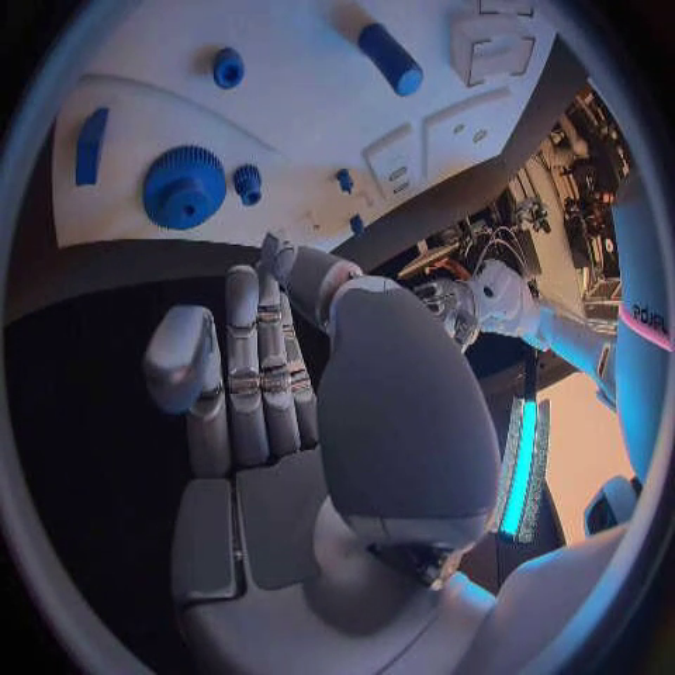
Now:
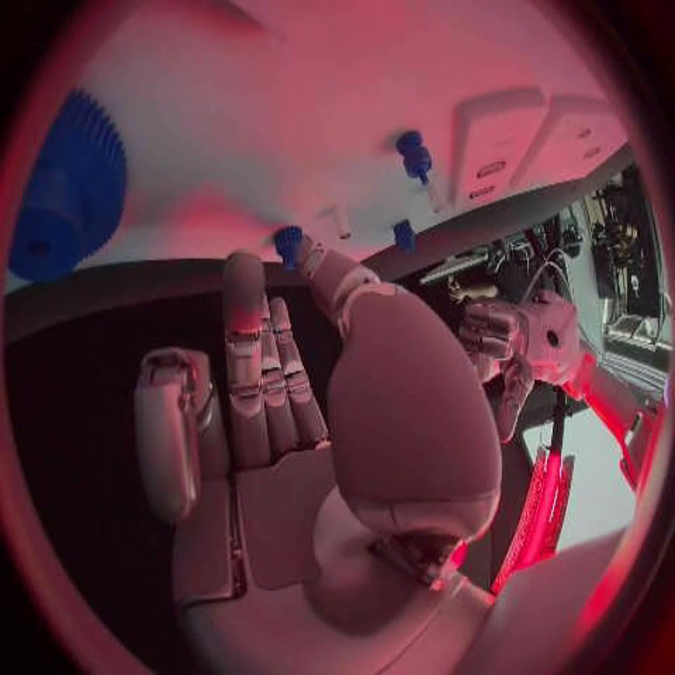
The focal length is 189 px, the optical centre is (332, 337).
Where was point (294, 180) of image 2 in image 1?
[288, 200]
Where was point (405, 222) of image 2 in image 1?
[357, 216]
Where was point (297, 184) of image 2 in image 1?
[289, 202]
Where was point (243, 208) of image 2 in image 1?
[263, 215]
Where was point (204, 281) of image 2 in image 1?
[227, 265]
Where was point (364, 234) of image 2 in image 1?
[330, 227]
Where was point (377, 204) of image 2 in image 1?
[334, 207]
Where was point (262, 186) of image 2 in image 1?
[273, 203]
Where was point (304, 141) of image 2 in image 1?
[293, 183]
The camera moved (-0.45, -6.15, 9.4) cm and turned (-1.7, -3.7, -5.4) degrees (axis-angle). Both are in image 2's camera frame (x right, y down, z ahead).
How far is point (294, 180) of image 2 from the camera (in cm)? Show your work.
Same point in image 1: (288, 200)
Lens distortion: too large to triangulate
Depth by eye ≈ 8.2 cm
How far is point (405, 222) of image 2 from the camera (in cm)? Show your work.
Same point in image 1: (357, 216)
Lens distortion: too large to triangulate
Depth by eye ≈ 16.9 cm
